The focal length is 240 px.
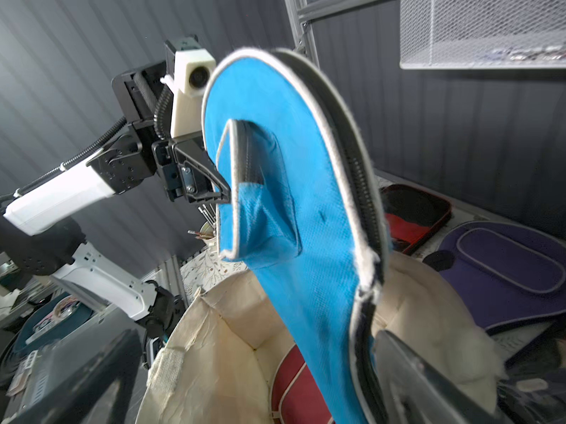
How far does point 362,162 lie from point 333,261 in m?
0.04

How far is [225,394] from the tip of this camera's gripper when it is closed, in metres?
0.33

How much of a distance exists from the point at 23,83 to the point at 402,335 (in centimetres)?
84.4

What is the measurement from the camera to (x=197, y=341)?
0.31 m

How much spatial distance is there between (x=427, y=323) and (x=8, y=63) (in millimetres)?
865

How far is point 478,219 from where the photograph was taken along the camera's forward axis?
0.60 m

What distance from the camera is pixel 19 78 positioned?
468mm

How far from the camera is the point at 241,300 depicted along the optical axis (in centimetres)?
38.2

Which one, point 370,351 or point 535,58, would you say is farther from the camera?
point 535,58

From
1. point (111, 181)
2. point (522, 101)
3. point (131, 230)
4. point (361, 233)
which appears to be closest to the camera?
point (361, 233)

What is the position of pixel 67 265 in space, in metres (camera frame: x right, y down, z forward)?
(-0.392, 0.091, 0.394)

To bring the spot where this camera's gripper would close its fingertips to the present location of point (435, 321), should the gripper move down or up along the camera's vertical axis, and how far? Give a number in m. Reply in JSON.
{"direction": "down", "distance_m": 0.052}

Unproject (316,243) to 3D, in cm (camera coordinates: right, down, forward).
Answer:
(1.5, 1.4, 11.3)

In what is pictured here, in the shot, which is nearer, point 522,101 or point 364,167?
point 364,167

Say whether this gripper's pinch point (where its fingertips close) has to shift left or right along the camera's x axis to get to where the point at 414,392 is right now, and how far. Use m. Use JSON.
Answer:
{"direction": "right", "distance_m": 0.049}

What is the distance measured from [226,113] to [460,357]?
0.848ft

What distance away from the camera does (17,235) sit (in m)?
0.33

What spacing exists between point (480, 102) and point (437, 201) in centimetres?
21.6

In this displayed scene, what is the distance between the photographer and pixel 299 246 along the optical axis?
12.1 cm

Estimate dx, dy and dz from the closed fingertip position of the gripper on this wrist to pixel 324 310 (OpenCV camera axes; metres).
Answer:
(0.029, -0.003, 0.026)

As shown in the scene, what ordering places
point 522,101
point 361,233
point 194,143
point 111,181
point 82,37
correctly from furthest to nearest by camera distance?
1. point 82,37
2. point 522,101
3. point 111,181
4. point 194,143
5. point 361,233

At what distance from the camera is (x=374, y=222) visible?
0.10m

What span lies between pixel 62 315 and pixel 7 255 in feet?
2.01

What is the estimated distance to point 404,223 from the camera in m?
0.61

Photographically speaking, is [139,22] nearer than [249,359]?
No

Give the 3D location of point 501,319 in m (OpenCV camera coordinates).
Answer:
(0.357, 0.166, 0.435)

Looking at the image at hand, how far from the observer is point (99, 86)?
549mm
